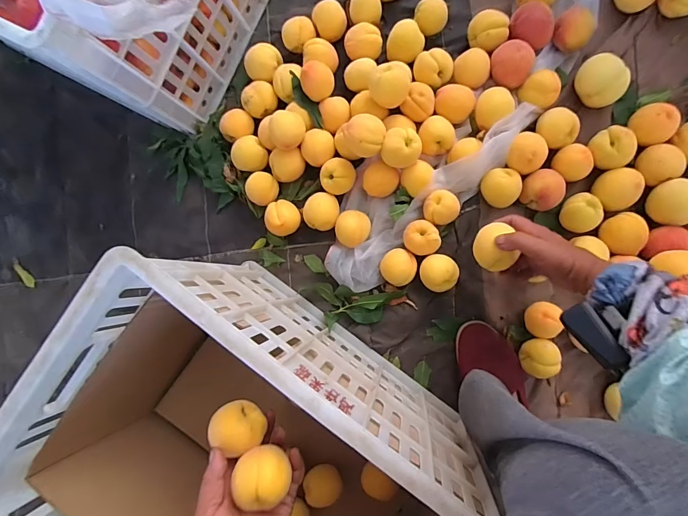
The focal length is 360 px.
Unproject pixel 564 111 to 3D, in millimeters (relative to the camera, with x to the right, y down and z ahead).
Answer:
(333, -220, 532)

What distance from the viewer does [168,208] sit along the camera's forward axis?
27.05 inches

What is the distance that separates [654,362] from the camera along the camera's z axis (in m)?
0.307

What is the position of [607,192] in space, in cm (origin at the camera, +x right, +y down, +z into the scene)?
(40.3, -9.9, 53.2)

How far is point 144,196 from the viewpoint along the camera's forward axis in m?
0.697

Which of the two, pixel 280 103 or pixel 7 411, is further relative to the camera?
pixel 280 103

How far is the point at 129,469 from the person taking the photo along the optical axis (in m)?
0.568

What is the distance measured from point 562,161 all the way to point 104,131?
814 millimetres

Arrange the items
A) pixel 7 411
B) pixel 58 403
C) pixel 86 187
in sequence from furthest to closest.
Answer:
pixel 86 187, pixel 58 403, pixel 7 411

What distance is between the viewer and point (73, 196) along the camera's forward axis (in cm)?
71.6

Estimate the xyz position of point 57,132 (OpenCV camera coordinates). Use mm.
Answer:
(-557, -245, 737)

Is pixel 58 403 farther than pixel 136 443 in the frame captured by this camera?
No

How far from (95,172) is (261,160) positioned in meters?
0.343

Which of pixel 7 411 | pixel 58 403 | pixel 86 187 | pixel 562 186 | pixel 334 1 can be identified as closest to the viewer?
pixel 7 411

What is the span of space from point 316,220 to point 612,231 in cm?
45.6

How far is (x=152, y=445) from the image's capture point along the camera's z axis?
1.975ft

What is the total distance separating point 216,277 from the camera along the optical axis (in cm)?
49.5

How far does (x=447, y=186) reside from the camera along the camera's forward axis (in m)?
0.569

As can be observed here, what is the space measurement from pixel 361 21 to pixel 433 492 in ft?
2.191

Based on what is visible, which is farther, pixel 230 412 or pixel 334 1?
pixel 334 1

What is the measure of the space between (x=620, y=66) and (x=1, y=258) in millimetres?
1115

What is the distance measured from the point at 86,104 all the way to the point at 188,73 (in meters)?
0.256

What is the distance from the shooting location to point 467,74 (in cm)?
57.2
